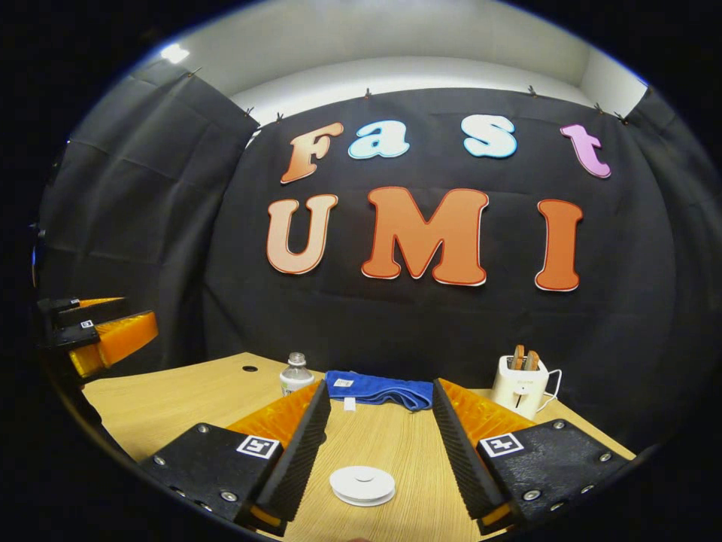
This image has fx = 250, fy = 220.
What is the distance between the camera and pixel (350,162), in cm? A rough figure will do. 80 centimeters
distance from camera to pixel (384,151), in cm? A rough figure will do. 76 centimeters
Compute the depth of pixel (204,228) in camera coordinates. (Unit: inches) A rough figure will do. 38 inches
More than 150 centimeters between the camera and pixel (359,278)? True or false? false
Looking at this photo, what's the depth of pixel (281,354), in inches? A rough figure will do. 32 inches
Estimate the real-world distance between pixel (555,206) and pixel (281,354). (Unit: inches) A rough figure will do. 42 inches
